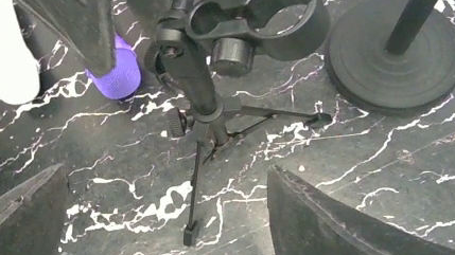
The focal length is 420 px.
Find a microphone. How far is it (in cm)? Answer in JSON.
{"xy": [117, 85], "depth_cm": 38.0}
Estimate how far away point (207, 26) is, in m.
0.183
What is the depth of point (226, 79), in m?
0.393
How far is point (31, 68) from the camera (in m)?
0.413
